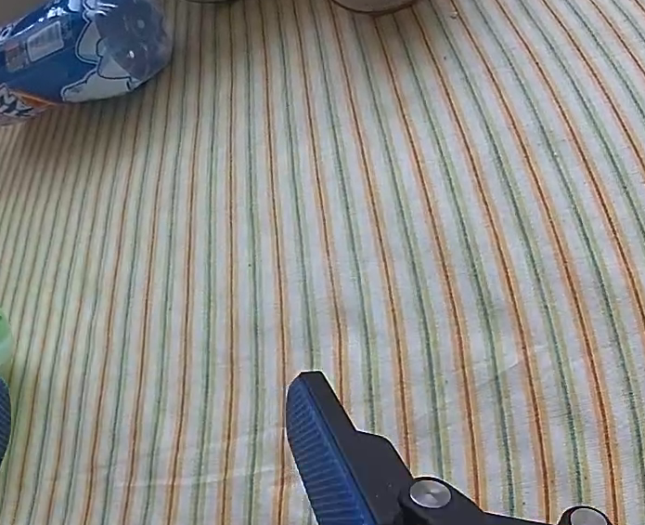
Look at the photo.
what is distance of point (464, 57) to the camera Answer: 21 cm from the camera.
Give the pixel coordinates of the striped table. Answer: (485, 222)
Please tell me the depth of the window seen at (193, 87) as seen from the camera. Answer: I can't spot any window.
